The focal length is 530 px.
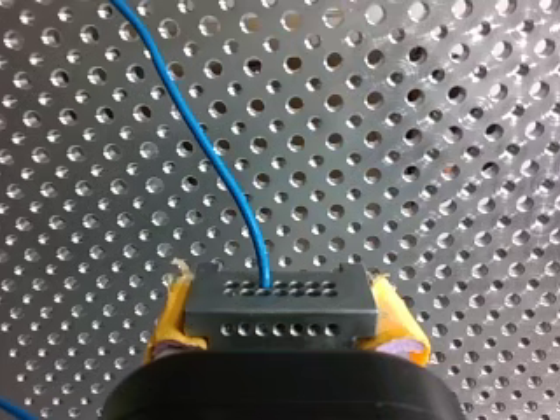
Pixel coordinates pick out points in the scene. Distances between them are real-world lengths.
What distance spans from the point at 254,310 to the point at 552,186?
0.23 meters

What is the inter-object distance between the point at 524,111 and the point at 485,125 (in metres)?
0.02

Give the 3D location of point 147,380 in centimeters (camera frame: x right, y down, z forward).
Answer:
(-2.0, 2.6, 8.0)

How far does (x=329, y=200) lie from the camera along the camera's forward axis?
29.0cm

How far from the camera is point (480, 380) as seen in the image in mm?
331

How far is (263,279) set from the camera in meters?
0.12

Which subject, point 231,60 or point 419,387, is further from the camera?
point 231,60

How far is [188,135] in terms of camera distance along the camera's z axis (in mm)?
280

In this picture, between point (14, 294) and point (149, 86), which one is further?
point (14, 294)

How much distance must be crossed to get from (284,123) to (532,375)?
0.22m

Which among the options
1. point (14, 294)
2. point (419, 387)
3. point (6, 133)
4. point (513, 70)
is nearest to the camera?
point (419, 387)

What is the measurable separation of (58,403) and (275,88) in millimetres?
258

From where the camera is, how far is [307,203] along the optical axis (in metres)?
0.29

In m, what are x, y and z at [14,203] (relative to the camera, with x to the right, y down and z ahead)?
(-0.151, -0.003, 0.299)

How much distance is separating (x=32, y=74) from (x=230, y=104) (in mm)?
102

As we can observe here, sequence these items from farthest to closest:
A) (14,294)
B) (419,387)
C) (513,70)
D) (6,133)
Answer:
(14,294), (6,133), (513,70), (419,387)

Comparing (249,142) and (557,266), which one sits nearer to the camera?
(249,142)

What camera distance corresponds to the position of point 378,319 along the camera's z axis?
11.5cm

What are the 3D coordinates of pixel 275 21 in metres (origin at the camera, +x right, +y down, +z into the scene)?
(-0.002, -0.091, 0.258)

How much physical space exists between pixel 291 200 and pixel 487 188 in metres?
0.10

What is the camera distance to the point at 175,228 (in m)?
0.30

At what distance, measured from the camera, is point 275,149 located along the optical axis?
0.28 metres

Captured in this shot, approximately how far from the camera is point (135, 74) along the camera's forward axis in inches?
10.79
